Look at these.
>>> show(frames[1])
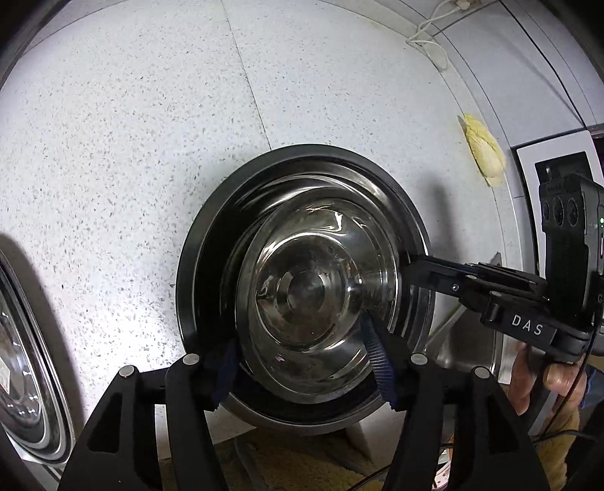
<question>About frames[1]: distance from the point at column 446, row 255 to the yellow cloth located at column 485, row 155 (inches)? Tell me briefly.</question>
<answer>Somewhere around 12.6 in.</answer>
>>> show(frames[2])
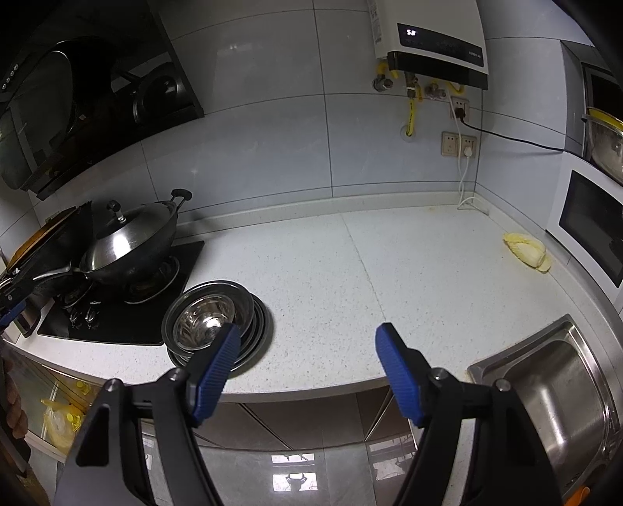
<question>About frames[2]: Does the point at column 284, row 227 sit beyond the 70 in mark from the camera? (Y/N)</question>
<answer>N</answer>
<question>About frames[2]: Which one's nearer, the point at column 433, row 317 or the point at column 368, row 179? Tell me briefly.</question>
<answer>the point at column 433, row 317</answer>
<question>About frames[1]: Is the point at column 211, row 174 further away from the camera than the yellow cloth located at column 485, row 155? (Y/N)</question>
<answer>N</answer>
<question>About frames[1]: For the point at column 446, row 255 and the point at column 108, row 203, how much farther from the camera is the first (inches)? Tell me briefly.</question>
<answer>The point at column 446, row 255 is 6.1 in farther back.</answer>
